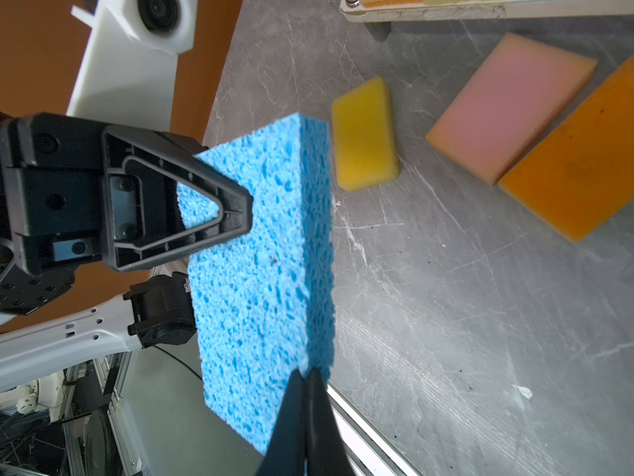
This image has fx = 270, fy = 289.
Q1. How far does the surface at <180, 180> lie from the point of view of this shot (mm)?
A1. Approximately 112 millimetres.

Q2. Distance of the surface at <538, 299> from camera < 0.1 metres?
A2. Nope

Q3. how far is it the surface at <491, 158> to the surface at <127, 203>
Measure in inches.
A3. Estimated: 10.5 inches.

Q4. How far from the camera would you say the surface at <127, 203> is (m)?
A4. 0.125 metres.

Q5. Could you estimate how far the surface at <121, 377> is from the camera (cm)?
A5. Around 72.5 centimetres.

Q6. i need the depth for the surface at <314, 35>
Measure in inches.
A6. Its depth is about 16.0 inches.

